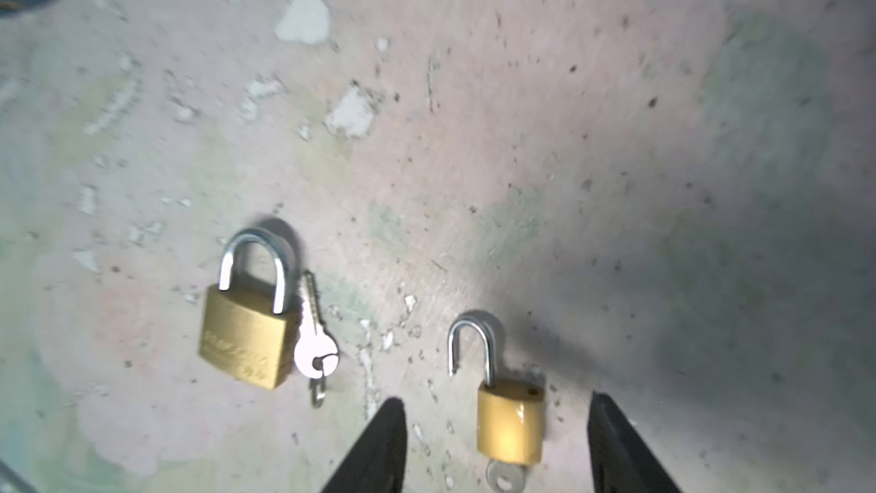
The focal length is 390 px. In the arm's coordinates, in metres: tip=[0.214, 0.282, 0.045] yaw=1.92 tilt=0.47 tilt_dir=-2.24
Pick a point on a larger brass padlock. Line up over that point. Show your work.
Larger brass padlock: at (247, 341)
Spot straight below the gripper: (515, 352)
Gap right in the image ≈ -0.096 m
Gap up in the image ≈ -0.002 m
Image right, in the arm's axes = (cos(yaw), sin(yaw)) = (cos(1.92), sin(1.92)) = (-0.342, 0.940)
Image up, in the arm's axes = (-sin(yaw), cos(yaw)) = (-0.940, -0.342)
Move = gap right · image right + gap up · image up = -0.096 · (-0.342, 0.940) + (-0.002) · (-0.940, -0.342) = (0.035, -0.090) m
New position = tip + move = (0.214, 0.282) + (0.035, -0.090) = (0.249, 0.192) m
Distance to move = √(0.035² + (-0.090)²) = 0.097 m
Already lined up (within 0.02 m)? 0.097 ≥ 0.02, so no
